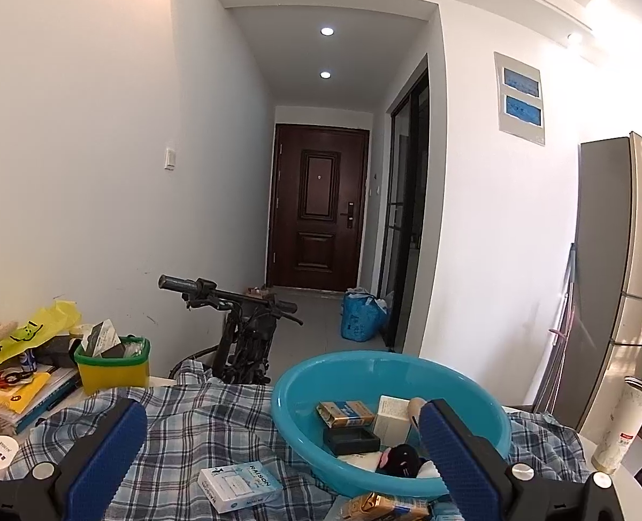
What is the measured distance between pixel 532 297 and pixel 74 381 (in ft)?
6.758

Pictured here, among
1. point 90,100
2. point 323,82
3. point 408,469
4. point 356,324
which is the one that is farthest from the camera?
point 323,82

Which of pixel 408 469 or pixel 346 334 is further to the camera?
pixel 346 334

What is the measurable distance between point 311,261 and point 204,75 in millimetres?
3079

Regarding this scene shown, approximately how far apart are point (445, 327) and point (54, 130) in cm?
184.8

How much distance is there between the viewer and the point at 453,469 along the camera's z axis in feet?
0.253

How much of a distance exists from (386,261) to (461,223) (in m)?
1.651

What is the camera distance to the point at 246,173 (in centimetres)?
281.5

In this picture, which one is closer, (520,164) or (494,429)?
(494,429)

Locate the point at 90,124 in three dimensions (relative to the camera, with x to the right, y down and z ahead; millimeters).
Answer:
(-636, -422, 718)

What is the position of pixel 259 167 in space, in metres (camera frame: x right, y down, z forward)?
(-0.632, -1.009, 3.394)

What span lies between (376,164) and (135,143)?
309.4 cm

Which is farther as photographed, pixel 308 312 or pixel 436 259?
pixel 308 312

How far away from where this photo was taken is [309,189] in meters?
4.237

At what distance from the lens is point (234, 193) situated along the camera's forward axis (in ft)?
8.079

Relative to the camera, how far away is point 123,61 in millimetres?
798

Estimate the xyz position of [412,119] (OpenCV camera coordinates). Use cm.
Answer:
(74.9, -114.4, 241.9)

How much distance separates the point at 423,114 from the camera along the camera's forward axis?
2.280 meters

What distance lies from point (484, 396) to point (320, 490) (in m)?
0.298

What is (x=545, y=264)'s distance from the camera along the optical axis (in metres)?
1.593

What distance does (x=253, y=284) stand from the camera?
3.567 metres

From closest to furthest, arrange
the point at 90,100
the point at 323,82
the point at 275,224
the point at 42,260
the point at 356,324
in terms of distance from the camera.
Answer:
the point at 42,260, the point at 90,100, the point at 356,324, the point at 323,82, the point at 275,224

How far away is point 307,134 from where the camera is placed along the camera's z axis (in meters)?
4.124
